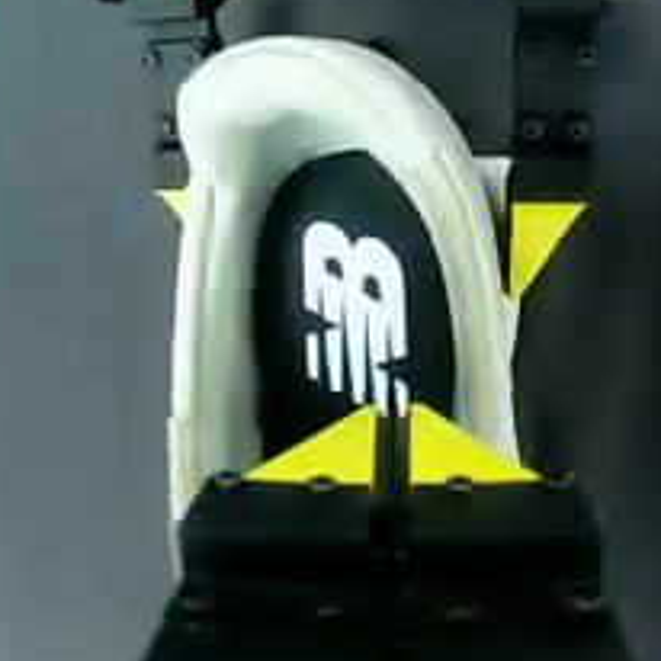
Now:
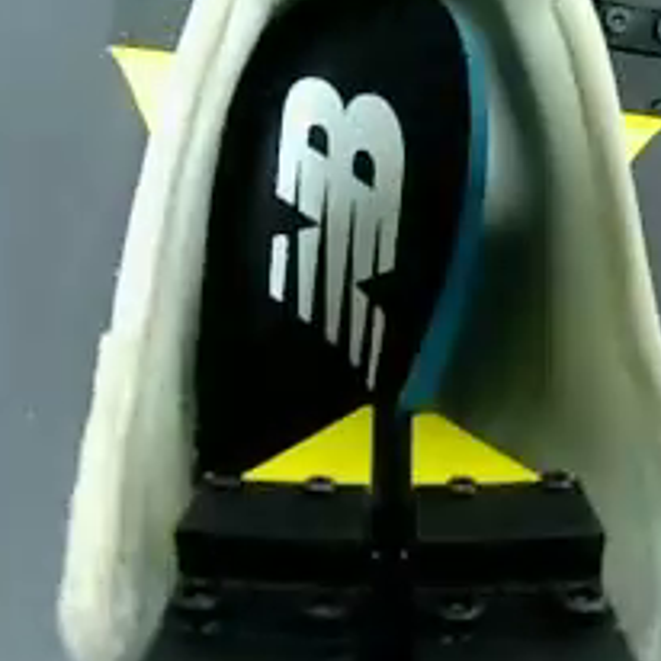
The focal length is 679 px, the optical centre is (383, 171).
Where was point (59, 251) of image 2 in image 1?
[148, 314]
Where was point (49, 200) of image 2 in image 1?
[137, 275]
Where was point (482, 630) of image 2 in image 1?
on the gripper
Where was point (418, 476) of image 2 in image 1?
on the gripper
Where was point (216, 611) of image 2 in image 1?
on the gripper
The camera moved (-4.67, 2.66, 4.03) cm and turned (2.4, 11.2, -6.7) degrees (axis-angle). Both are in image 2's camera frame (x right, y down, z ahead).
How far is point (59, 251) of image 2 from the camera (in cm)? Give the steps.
In image 1: (148, 314)
Lens distortion: too large to triangulate
Depth ≈ 17.2 cm
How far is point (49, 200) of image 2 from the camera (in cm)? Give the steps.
In image 1: (137, 275)
Lens distortion: too large to triangulate
Depth ≈ 17.5 cm
